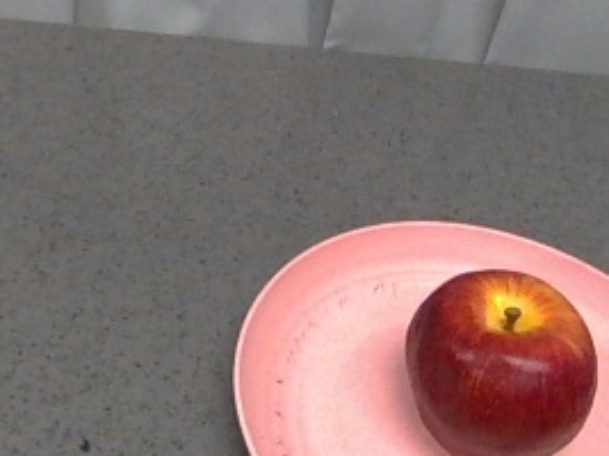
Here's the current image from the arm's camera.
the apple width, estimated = 7.7 cm
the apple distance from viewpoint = 36.9 cm
